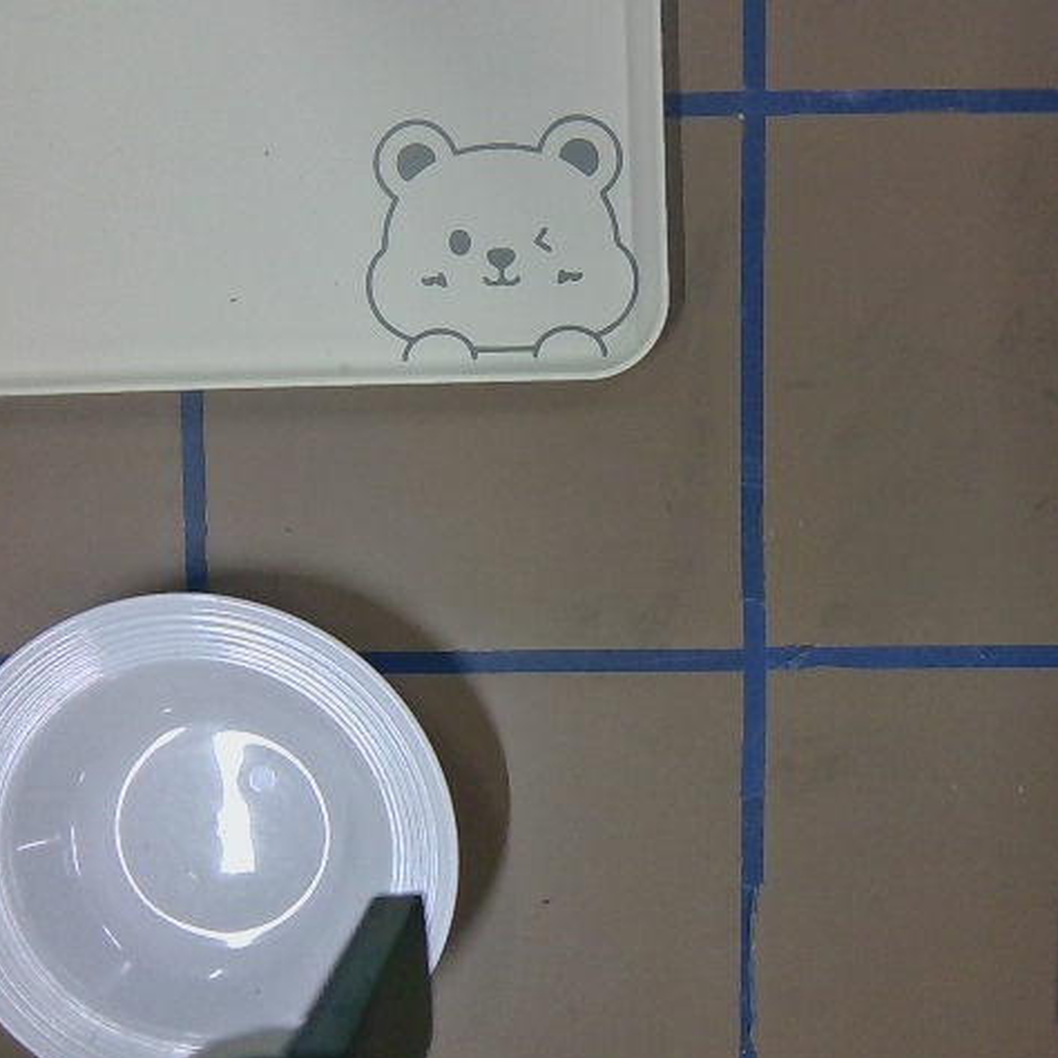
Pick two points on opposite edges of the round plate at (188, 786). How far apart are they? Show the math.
Actual span ≈ 19.7 cm
Edges: (107, 605), (254, 1031)
Span in the image = √((254 − 107)² + (1031 − 605)²) = 451 px
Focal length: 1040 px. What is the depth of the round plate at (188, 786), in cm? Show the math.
Distance from the camera = focal length × actual span ÷ span in the image = 1040 × 19.7 ÷ 451 = 45.4 cm
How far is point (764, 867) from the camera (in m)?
0.462
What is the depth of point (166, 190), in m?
0.441
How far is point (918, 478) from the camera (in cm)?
45.0
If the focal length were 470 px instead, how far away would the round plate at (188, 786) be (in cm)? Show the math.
Distance from the camera = focal length × actual span ÷ span in the image = 470 × 19.7 ÷ 451 = 20.5 cm
